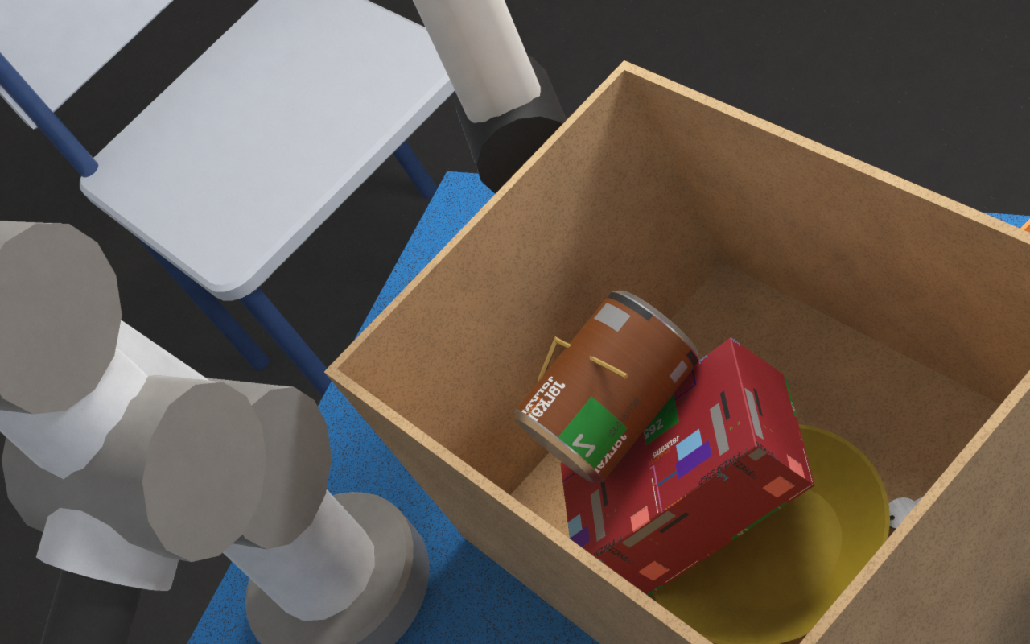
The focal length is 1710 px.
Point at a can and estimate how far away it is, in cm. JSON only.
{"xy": [601, 400], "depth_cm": 108.9}
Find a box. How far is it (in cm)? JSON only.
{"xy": [694, 472], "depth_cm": 107.7}
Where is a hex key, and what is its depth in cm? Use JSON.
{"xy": [591, 359], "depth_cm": 109.6}
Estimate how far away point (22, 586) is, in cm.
255.3
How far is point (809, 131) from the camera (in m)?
2.452
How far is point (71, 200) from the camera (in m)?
3.101
